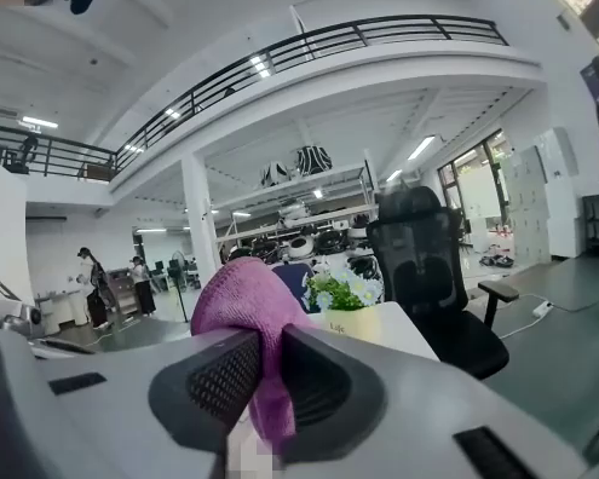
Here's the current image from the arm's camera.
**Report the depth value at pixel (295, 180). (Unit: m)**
That's 1.862 meters.

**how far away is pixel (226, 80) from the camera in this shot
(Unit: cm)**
205.6 centimeters from the camera.

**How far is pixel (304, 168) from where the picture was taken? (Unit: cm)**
Close to 183.8 centimeters.

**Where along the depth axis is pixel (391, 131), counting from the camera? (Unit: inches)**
118.7 inches.

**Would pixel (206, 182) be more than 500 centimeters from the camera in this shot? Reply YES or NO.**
NO

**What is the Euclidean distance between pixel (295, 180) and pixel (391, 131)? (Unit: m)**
~2.563 meters

